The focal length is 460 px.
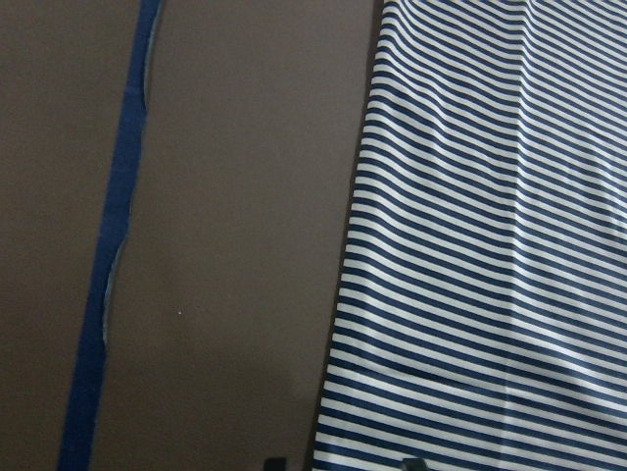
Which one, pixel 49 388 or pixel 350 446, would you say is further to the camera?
pixel 350 446

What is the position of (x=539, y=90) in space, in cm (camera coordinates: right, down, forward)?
(12.8, -8.4, 25.9)

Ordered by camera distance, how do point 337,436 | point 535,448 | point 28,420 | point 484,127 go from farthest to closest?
point 484,127
point 535,448
point 337,436
point 28,420

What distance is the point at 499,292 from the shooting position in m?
0.220

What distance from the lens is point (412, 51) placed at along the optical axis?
0.769 feet

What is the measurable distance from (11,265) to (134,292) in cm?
4.3

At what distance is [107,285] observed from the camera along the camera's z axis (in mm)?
167

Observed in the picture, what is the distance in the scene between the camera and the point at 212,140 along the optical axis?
7.57 inches

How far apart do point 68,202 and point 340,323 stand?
11.6 cm

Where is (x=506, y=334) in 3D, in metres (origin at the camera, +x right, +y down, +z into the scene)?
(0.092, 0.045, 0.216)

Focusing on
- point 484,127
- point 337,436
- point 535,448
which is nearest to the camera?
point 337,436

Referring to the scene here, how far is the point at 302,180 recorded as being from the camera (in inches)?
7.92

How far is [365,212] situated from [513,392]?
0.109m

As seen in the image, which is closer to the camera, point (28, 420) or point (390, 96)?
point (28, 420)

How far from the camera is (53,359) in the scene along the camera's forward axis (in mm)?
159

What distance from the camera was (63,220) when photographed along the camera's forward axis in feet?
0.554

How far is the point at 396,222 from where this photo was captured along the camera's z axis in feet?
0.688

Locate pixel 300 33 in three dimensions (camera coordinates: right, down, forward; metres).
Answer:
(-0.006, -0.096, 0.215)

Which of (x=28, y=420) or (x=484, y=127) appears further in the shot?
(x=484, y=127)

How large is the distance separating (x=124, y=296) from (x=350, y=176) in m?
0.108

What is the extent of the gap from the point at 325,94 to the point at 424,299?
0.105m

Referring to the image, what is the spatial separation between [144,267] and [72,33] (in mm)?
100

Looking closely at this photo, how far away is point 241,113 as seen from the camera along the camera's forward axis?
0.199 m
